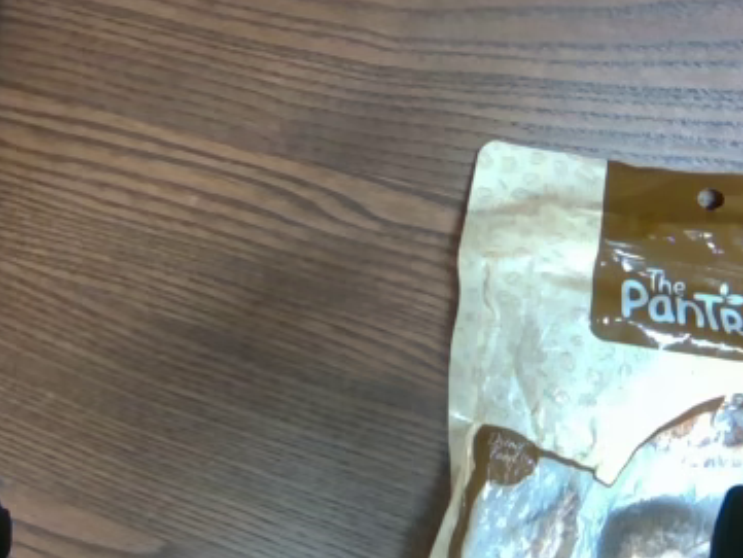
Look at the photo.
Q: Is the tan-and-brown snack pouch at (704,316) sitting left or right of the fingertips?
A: right
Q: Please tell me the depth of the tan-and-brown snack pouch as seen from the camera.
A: 8.2 in
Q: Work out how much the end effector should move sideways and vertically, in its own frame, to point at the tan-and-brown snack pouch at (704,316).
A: 4.4 in right, 1.1 in down
